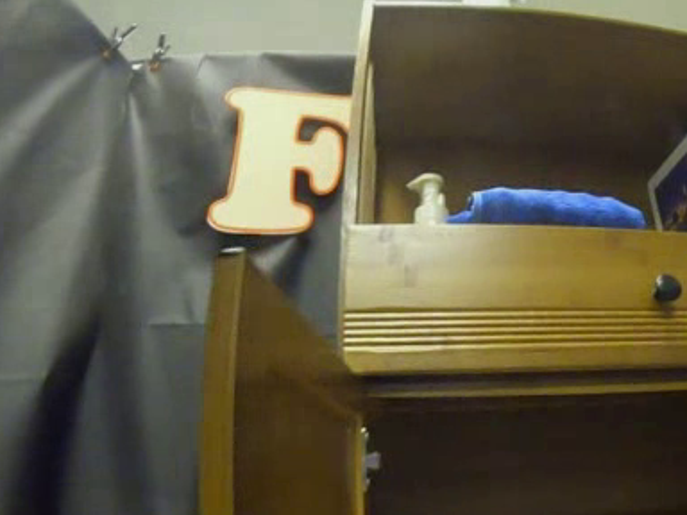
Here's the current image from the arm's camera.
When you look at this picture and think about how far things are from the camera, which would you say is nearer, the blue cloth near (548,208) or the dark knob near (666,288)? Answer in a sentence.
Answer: The dark knob is closest.
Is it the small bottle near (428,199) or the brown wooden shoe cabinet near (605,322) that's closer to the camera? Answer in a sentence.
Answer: I'd say the brown wooden shoe cabinet.
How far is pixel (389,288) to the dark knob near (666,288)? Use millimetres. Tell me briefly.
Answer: ~234 millimetres
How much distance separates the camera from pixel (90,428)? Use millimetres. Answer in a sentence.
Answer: The depth is 658 millimetres.
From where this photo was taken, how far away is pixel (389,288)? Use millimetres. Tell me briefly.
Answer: Roughly 459 millimetres.
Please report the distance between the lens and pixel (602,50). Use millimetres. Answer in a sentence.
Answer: I'd estimate 721 millimetres.
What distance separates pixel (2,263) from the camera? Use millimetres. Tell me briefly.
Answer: 623 millimetres, roughly.
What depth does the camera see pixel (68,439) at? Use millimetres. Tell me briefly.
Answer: Roughly 629 millimetres from the viewpoint.
